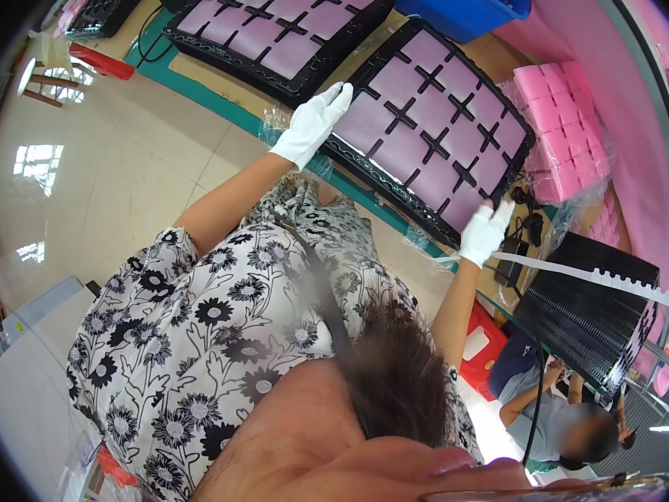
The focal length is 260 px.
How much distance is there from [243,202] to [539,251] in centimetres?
83.0

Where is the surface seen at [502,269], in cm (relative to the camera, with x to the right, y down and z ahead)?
(45.4, 4.8, 58.7)

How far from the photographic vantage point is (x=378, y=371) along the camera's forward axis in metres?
0.157

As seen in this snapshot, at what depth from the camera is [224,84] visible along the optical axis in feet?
1.455

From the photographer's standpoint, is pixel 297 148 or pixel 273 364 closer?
pixel 273 364

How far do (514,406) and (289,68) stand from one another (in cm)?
140.9

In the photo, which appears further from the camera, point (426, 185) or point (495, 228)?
point (426, 185)

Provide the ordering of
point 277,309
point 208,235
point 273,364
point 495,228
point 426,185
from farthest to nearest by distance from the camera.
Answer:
1. point 426,185
2. point 495,228
3. point 208,235
4. point 277,309
5. point 273,364

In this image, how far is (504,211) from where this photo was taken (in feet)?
1.284

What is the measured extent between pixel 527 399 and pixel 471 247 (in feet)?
3.393

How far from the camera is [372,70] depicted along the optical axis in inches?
14.15

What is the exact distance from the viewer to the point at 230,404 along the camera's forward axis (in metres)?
0.113

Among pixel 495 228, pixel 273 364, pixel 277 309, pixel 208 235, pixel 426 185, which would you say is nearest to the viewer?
pixel 273 364

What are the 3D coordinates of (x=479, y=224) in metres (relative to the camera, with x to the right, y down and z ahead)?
(0.240, -0.046, 0.378)

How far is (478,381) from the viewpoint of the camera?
1.072m

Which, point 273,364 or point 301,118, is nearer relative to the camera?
point 273,364

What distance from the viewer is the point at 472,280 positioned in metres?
0.383

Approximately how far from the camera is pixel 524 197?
549mm

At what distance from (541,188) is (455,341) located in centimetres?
49.8

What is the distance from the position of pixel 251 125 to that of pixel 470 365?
150.8 centimetres

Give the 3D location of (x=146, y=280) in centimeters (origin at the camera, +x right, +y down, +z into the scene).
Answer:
(-15.7, 2.4, 17.0)

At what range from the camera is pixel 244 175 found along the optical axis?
1.032 ft

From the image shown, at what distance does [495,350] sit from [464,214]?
1.137 metres
